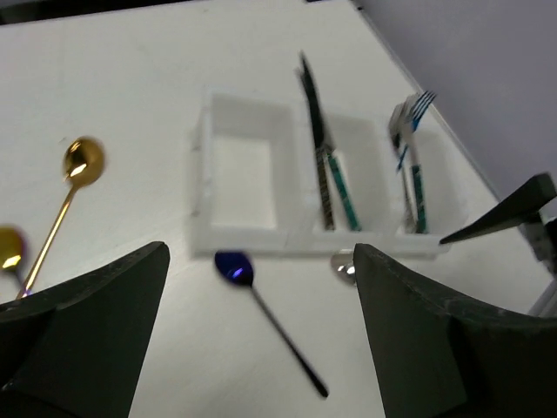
From where the picture was taken, pixel (x=233, y=71) is about 50.9 cm away.
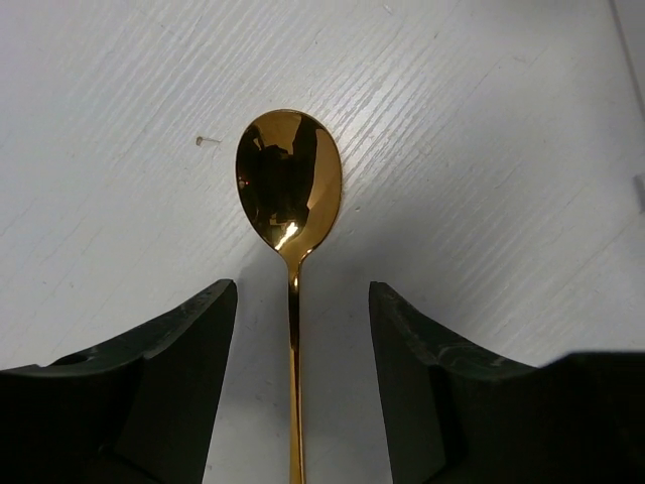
From where the picture was taken, pixel (x=493, y=70) is about 14.6 cm away.
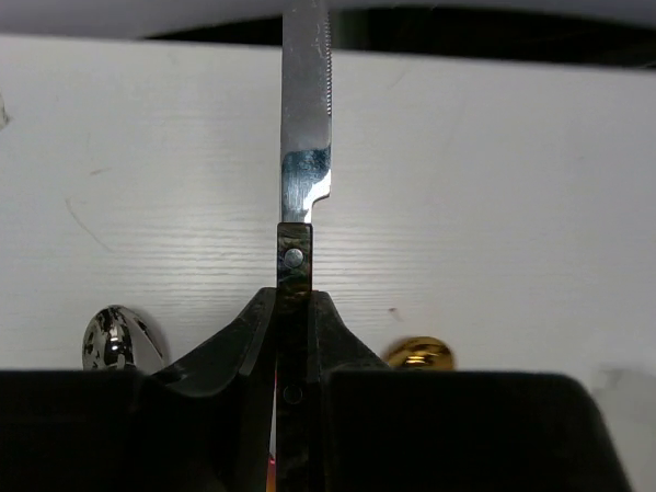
From where the picture was taken, pixel (x=608, y=83) is about 32.1 cm away.
